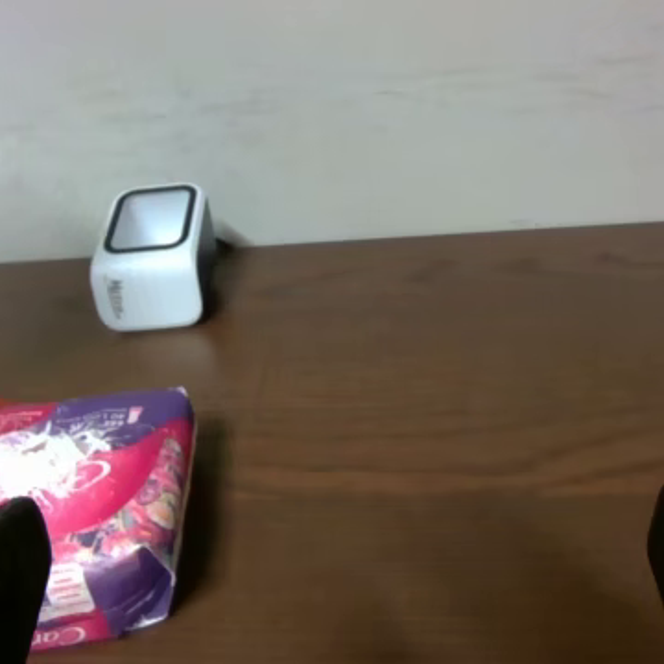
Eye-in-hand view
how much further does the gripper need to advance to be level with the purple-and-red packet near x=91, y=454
154 millimeters
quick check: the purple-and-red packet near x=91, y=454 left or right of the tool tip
Left
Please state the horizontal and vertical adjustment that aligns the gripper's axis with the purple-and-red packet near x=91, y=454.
115 millimeters left / 96 millimeters down
